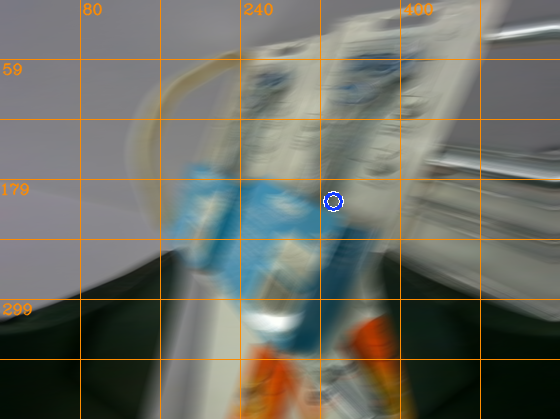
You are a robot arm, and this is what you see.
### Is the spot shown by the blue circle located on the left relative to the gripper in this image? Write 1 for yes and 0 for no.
0

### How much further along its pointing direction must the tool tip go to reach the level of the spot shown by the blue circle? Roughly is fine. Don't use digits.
four centimetres

